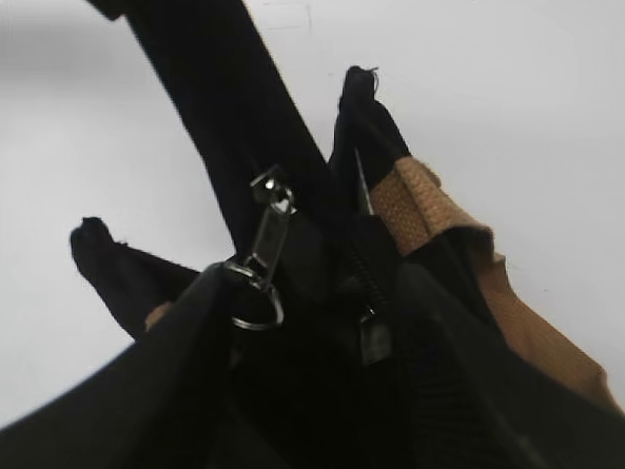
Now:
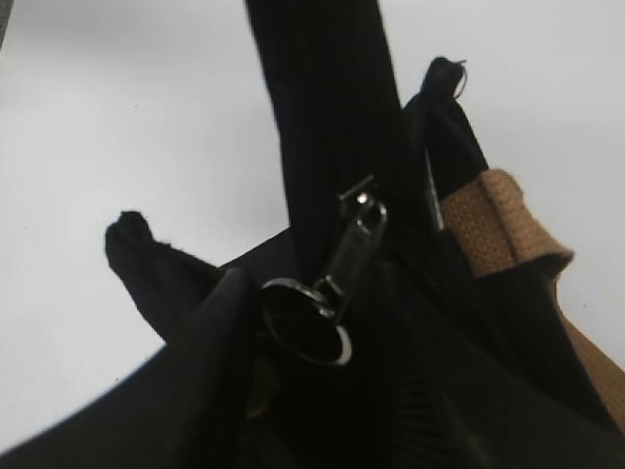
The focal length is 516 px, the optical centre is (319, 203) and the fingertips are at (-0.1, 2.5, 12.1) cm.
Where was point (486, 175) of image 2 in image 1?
[399, 163]
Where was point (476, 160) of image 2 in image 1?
[394, 153]
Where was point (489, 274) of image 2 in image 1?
[412, 252]
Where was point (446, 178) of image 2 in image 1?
[372, 172]
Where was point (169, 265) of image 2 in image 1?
[129, 263]
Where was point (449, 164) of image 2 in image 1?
[372, 159]
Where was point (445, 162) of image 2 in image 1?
[369, 157]
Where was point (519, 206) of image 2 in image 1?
[428, 188]
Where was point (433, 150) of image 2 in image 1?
[360, 148]
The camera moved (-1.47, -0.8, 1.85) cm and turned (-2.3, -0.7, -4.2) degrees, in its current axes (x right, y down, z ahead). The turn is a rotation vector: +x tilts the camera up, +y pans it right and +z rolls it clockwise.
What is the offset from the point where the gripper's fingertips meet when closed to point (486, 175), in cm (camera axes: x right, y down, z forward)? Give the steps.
In image 1: (399, 163)
Lens distortion: small
Without the rotation = (399, 163) rotated by (2.3, 0.7, 4.2) degrees = (409, 148)
Disparity in x = 409 - 486 = -77 px
Pixels from centre = 409 - 319 = 90 px
Depth = (focal length × move right - pixels from centre × move ahead) / disparity = (516 × (-1.47) - 90 × 1.85) / (-77) = (-758.52 - 166.5) / (-77) = -925.02 / (-77) = 12.0 cm
Right of the camera = (x - centre x) × depth / focal length = (486 - 319) × 12.0 / 516 = 3.9 cm
Down from the camera = (y - centre y) × depth / focal length = (175 - 203) × 12.0 / 516 = -0.7 cm
From the fingertips = (right, down, depth) - fingertips = (3.9, -0.7, 12.0) - (-0.1, 2.5, 12.1) = (4.0, -3.2, -0.1) cm
Between the fingers? no
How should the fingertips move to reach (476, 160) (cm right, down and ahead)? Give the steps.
In image 1: (394, 153)
Lens distortion: small
Without the rotation = (394, 153) rotated by (2.3, 0.7, 4.2) degrees = (405, 138)
Disparity in x = 405 - 476 = -71 px
Pixels from centre = 405 - 319 = 86 px
Depth = (focal length × move right - pixels from centre × move ahead) / disparity = (516 × (-1.47) - 86 × 1.85) / (-71) = (-758.52 - 159.1) / (-71) = -917.62 / (-71) = 12.9 cm
Right of the camera = (x - centre x) × depth / focal length = (476 - 319) × 12.9 / 516 = 3.9 cm
Down from the camera = (y - centre y) × depth / focal length = (160 - 203) × 12.9 / 516 = -1.1 cm
From the fingertips = (right, down, depth) - fingertips = (3.9, -1.1, 12.9) - (-0.1, 2.5, 12.1) = (4.0, -3.6, 0.8) cm
Between the fingers? no
